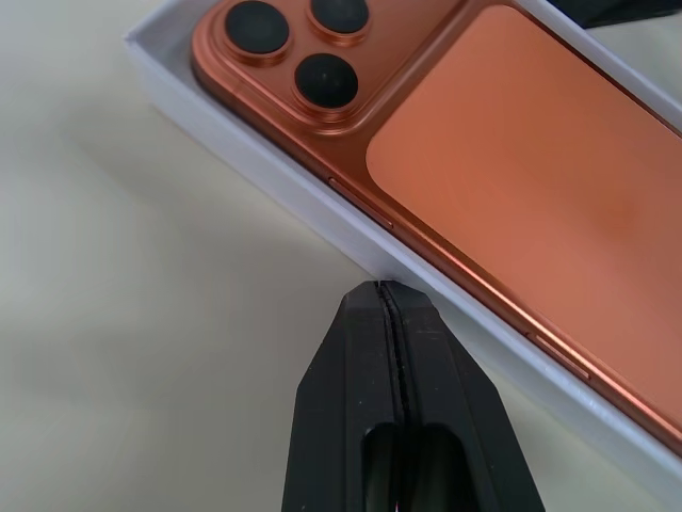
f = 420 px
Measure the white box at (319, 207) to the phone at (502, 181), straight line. 0.041 m
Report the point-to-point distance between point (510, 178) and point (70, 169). 0.102 m
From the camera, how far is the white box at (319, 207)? 0.091 m
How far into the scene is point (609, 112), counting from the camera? 0.107 m
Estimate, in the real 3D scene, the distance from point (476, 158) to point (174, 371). 0.081 m
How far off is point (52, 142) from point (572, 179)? 0.123 m
